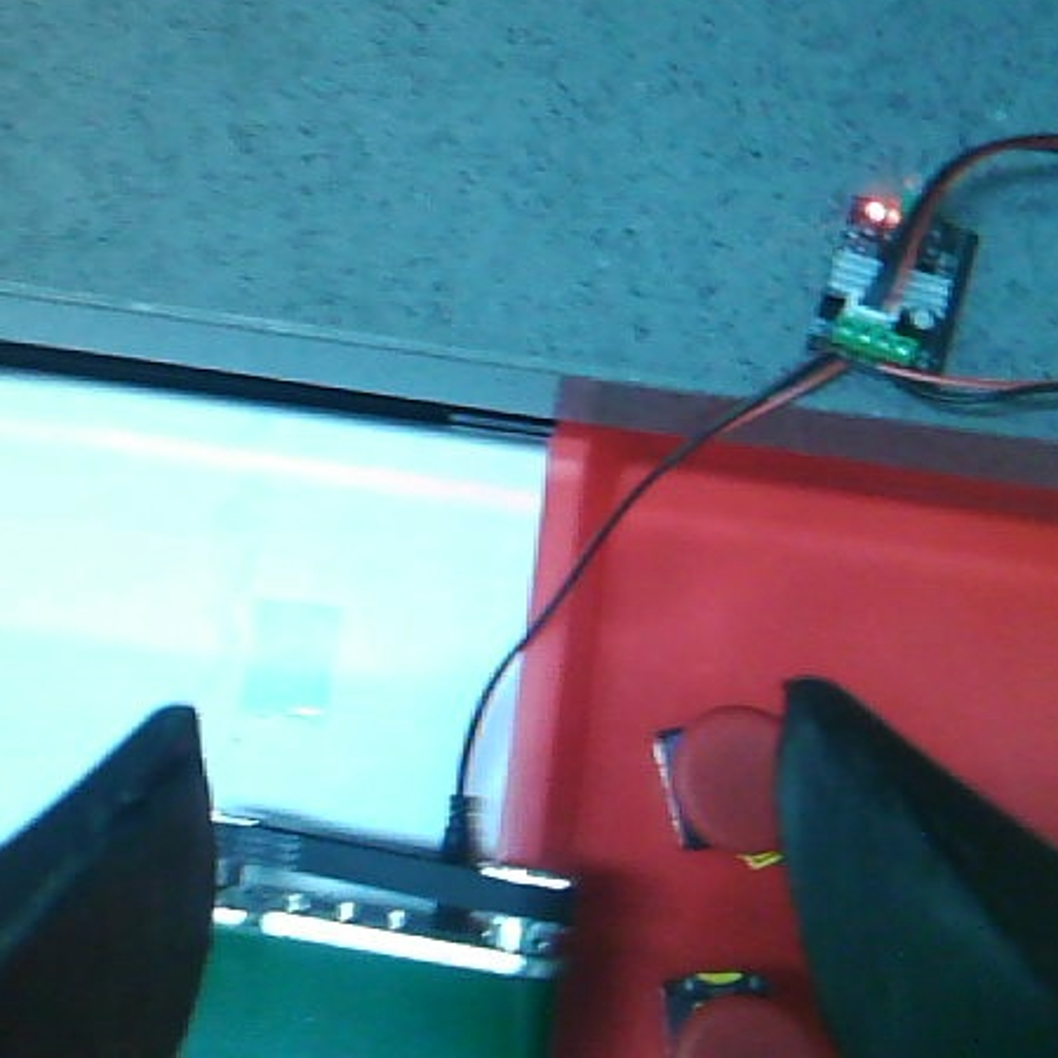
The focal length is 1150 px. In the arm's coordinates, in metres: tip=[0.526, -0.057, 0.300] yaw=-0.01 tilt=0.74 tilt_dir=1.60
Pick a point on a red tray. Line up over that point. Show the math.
Red tray: at (1045, 635)
Spot straight below the gripper: (537, 872)
Offset right in the picture ≈ 0.167 m
Offset up in the picture ≈ 0.074 m
Picture right, in the arm's axes = (cos(yaw), sin(yaw)) = (cos(-0.01), sin(-0.01)) = (1.000, -0.010)
Picture up, in the arm's axes = (-sin(yaw), cos(yaw)) = (0.010, 1.000)
Move = offset right · picture right + offset up · picture up = 0.167 · (1.000, -0.010) + 0.074 · (0.010, 1.000) = (0.168, 0.072) m
Target = tip + move = (0.526, -0.057) + (0.168, 0.072) = (0.694, 0.015) m
Length of the move = √(0.168² + 0.072²) = 0.183 m
Already lined up (within 0.02 m)? 0.183 ≥ 0.02, so no
